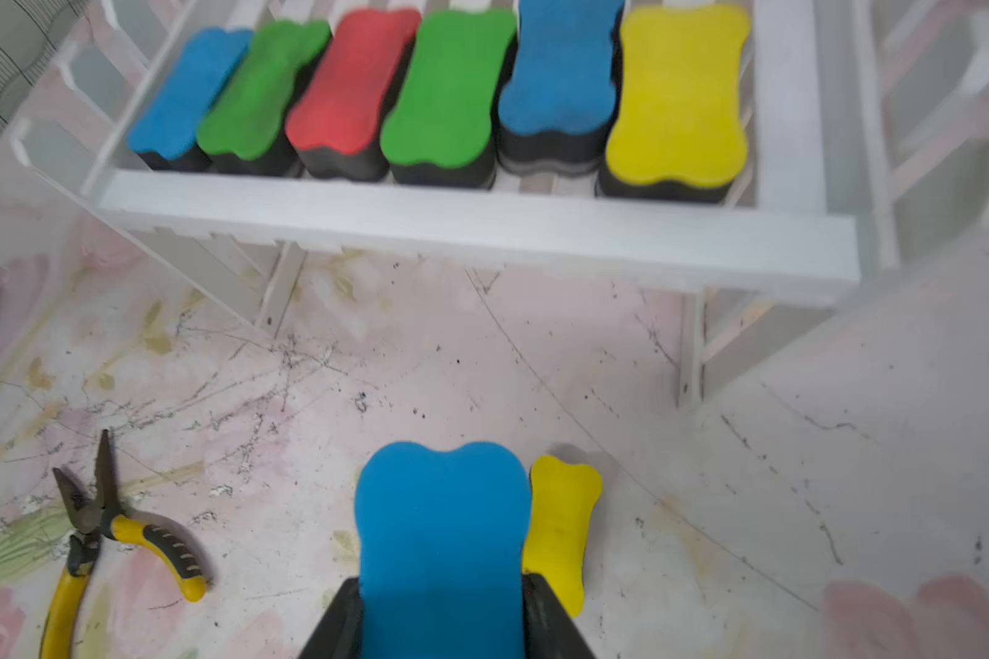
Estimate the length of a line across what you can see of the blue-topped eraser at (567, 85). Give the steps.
True size ≈ 3.6 cm
Edge pixels: (507, 82), (617, 89)
Size in the image = √((617 − 507)² + (89 − 82)²) = 110 px
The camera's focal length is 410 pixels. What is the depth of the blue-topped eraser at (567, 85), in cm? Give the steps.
Distance from the camera = focal length × true size ÷ size in the image = 410 × 3.6 ÷ 110 = 13.4 cm
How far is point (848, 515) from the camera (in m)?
0.21
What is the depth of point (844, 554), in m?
0.20
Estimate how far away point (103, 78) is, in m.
0.18
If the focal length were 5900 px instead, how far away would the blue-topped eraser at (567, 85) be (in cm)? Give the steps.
Distance from the camera = focal length × true size ÷ size in the image = 5900 × 3.6 ÷ 110 = 193.1 cm
